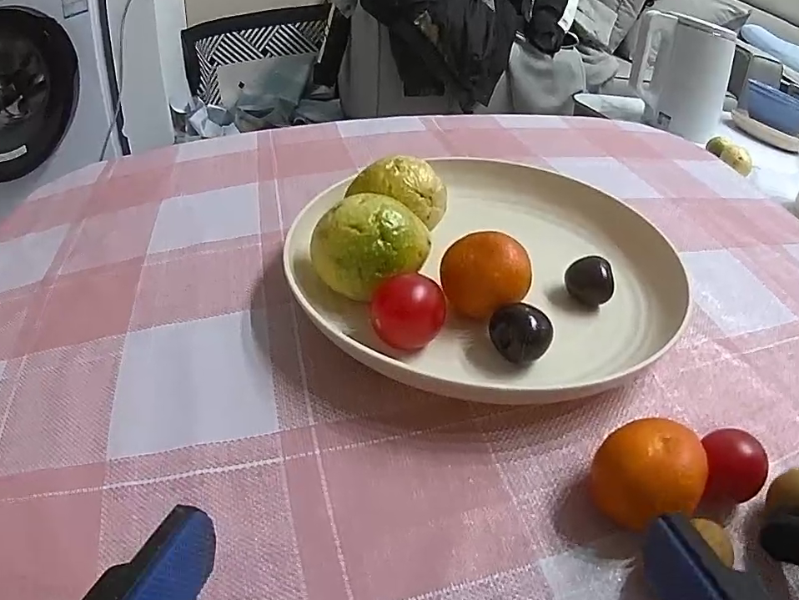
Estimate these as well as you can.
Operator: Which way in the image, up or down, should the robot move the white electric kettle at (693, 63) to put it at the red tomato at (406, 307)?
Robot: Down.
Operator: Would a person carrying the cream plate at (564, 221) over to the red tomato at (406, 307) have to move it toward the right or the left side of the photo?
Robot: Left.
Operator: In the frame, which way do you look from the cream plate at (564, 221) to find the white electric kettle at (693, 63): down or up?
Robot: Up.
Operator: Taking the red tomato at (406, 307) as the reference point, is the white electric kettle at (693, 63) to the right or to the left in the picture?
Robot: Right.
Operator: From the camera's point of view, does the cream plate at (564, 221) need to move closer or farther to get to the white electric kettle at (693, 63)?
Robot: Farther.
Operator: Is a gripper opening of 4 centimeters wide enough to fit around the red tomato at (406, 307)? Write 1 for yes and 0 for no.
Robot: 1
